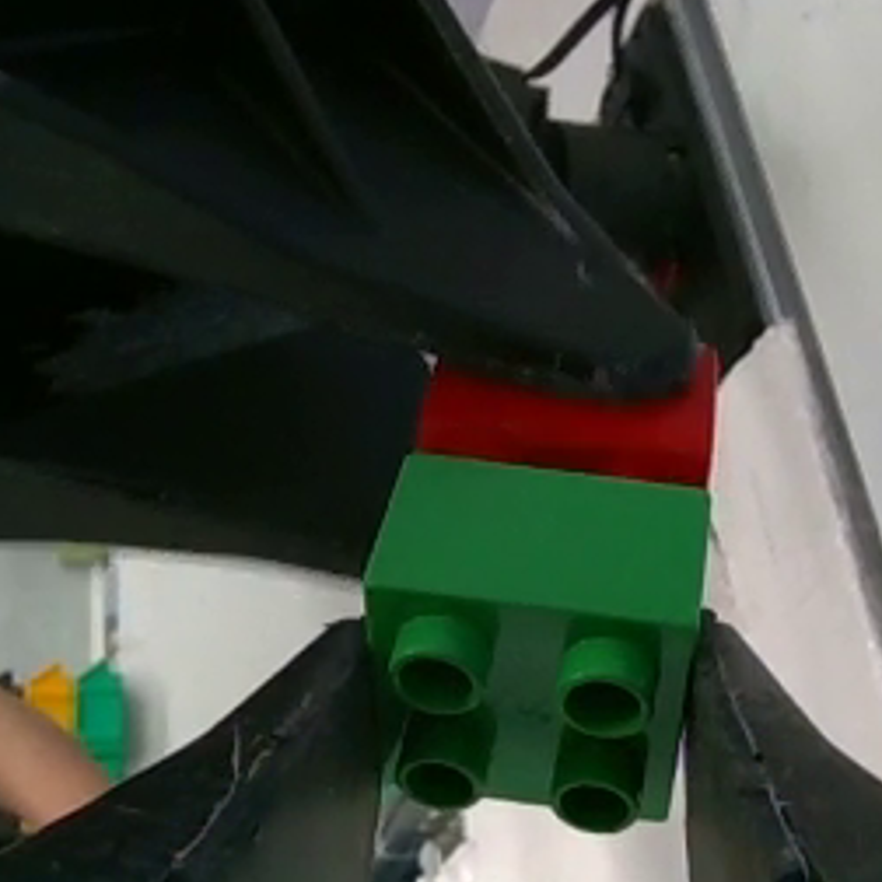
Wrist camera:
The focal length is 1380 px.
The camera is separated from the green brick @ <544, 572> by 129 mm.
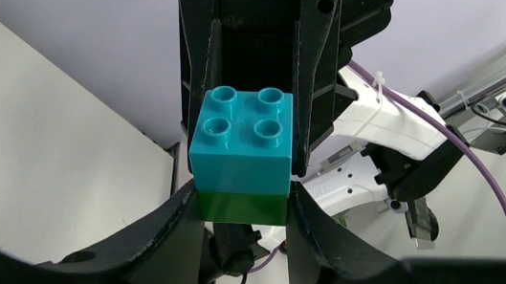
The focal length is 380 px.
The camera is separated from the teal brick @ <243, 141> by 119 mm.
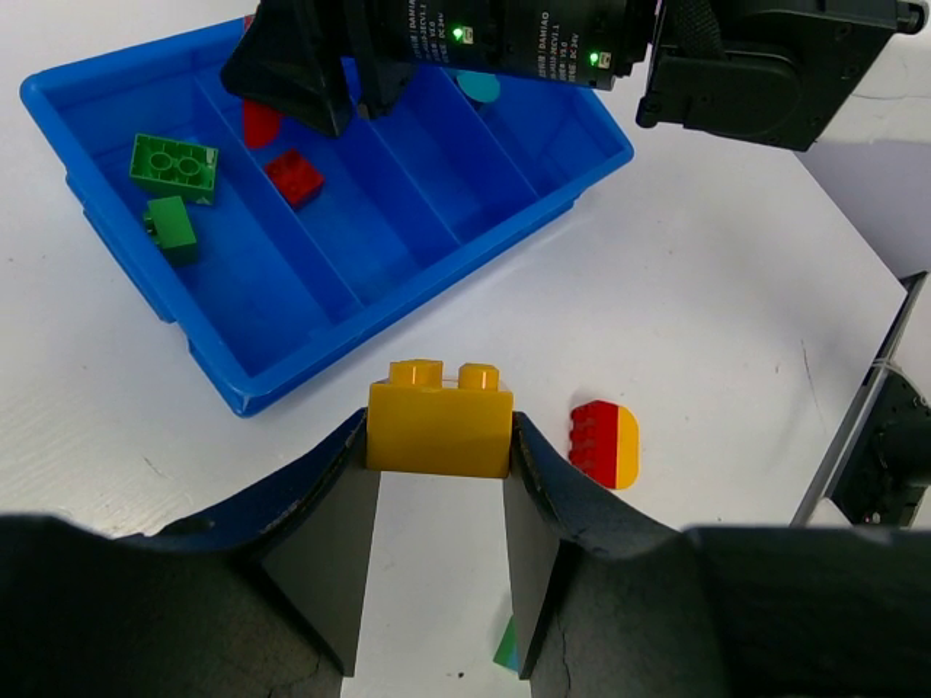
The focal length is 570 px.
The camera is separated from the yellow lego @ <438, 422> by 122 mm.
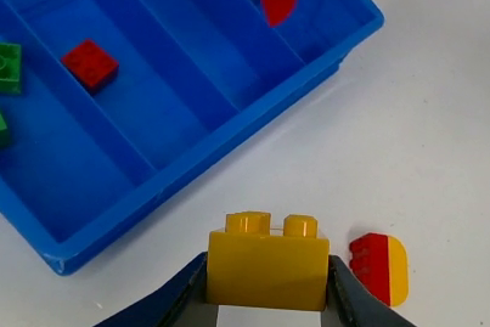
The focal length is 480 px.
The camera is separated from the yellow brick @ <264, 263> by 122 mm.
